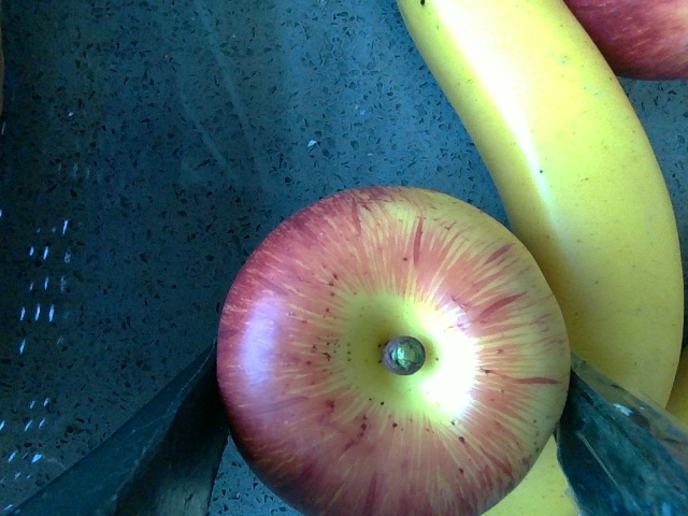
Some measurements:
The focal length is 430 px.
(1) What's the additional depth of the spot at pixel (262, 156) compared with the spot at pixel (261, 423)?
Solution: around 7.0 centimeters
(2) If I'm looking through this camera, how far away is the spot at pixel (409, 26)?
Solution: around 13.5 centimeters
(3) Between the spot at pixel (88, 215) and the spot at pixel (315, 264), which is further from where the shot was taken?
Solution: the spot at pixel (88, 215)
